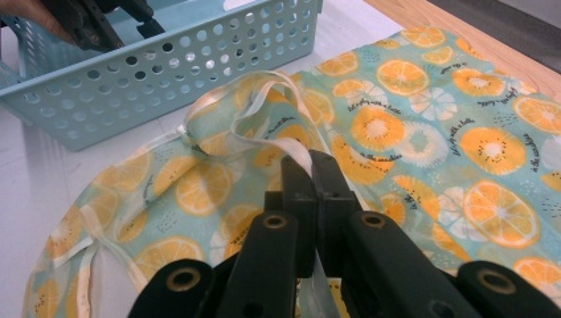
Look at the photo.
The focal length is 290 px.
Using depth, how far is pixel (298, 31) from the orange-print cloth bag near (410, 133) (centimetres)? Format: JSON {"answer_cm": 14.7}
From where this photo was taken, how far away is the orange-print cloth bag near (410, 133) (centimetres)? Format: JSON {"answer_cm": 25.3}
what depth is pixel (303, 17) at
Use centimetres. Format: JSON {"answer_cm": 27.7}
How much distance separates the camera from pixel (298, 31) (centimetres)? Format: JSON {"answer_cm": 28.8}
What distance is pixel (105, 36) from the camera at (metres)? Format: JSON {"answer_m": 0.255}
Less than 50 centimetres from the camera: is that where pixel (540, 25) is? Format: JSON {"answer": false}
